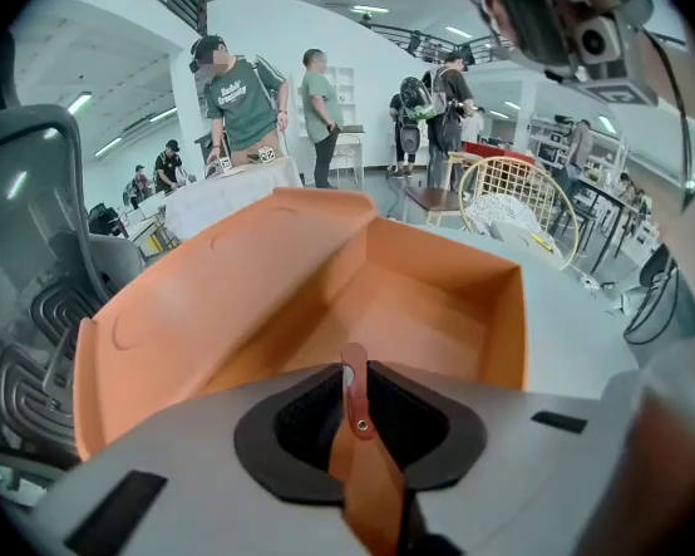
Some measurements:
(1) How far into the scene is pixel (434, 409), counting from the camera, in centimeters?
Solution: about 5.9 cm
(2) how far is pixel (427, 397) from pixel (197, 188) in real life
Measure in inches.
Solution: about 42.8 in
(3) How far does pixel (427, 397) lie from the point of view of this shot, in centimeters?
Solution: about 6.6 cm
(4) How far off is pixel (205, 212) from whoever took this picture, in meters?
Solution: about 0.764 m
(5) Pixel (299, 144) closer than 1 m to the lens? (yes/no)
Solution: no
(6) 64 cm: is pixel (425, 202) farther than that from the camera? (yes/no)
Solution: yes
